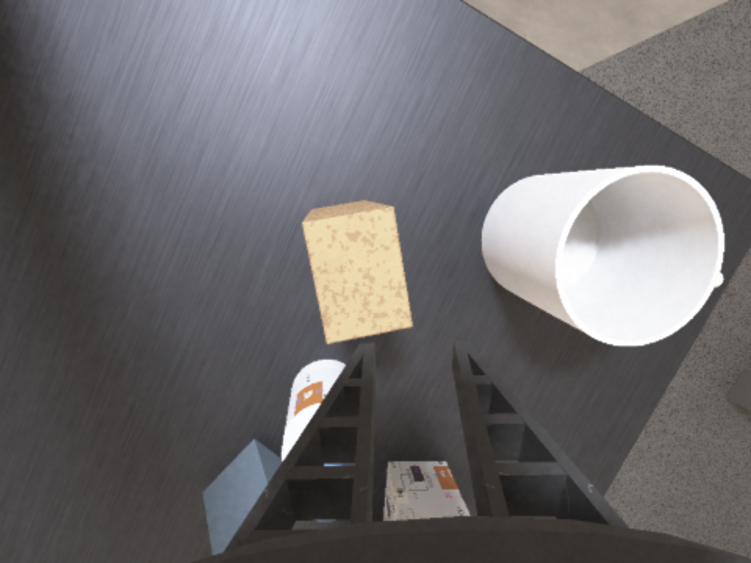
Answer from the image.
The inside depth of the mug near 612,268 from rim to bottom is 0.096 m.
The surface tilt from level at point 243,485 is 63°.
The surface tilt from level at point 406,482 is 90°.
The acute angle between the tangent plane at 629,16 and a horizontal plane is 90°.
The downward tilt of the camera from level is 77°.
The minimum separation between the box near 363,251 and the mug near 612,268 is 0.074 m.
